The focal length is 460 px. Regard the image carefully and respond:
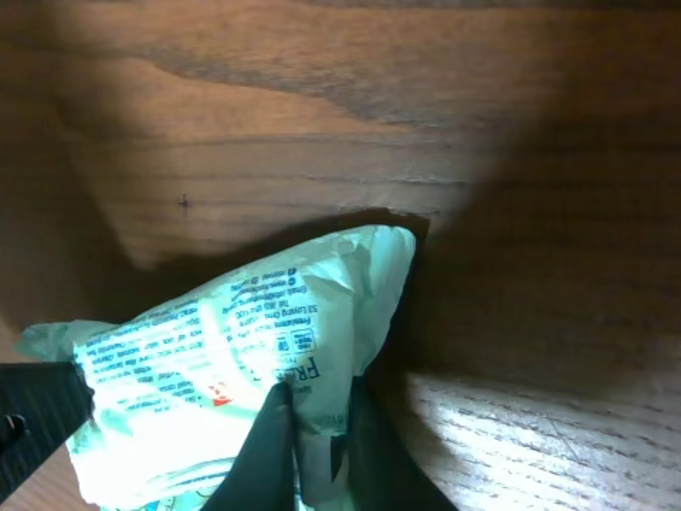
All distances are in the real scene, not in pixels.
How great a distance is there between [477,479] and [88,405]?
0.10 meters

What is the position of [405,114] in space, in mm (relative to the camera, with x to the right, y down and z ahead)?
(12, -27, 88)

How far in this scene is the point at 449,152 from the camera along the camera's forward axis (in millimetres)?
86

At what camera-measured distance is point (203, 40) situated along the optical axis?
103 millimetres

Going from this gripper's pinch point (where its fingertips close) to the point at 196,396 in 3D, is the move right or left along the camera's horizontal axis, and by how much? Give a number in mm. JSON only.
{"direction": "left", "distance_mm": 26}

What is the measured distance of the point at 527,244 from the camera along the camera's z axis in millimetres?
85

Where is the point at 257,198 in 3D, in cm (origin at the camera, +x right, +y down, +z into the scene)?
(-2.0, -1.4, 10.8)

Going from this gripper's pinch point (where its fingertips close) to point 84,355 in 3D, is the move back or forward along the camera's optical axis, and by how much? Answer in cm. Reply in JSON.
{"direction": "forward", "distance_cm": 1.9}

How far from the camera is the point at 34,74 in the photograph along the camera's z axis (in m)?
0.13

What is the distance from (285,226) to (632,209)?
6.7 centimetres

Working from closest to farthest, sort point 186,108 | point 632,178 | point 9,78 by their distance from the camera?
point 632,178
point 186,108
point 9,78

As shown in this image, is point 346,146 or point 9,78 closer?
point 346,146

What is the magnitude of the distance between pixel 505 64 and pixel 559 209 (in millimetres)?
26

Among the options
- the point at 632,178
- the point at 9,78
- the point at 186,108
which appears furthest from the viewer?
the point at 9,78

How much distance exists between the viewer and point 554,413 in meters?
0.09

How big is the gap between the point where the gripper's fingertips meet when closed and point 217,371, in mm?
22

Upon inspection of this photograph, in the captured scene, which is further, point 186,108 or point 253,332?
point 186,108

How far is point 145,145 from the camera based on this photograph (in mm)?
120

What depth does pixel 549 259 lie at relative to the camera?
0.08m

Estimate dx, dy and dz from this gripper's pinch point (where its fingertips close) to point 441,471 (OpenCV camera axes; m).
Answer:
(0.029, 0.014, 0.010)

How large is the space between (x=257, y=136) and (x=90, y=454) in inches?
3.67

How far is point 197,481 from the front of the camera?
105 millimetres

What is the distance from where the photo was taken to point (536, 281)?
0.281 feet

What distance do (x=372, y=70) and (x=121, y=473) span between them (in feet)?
0.37

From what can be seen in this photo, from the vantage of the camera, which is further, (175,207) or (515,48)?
(175,207)

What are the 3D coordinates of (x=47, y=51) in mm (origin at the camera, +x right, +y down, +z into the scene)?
(-85, -59, 127)

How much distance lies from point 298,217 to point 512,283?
47mm
